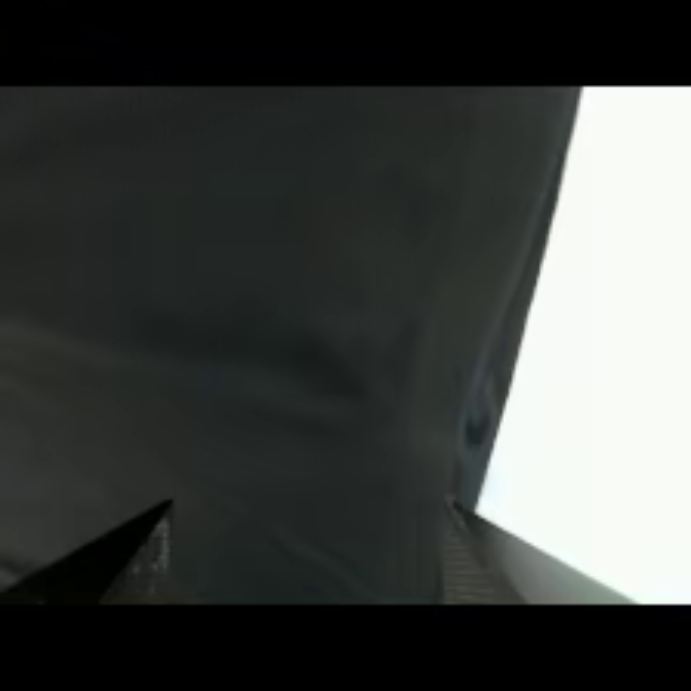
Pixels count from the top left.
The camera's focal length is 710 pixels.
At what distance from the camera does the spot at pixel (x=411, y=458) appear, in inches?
approx. 10.8 in
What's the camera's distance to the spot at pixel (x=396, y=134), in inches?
approx. 8.0 in
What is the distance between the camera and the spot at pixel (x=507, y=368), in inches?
approx. 9.3 in
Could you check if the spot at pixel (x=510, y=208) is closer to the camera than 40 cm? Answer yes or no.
yes
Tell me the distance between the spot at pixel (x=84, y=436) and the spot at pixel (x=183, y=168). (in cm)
approx. 15.9 cm
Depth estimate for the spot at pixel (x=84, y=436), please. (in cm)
approx. 34.3 cm
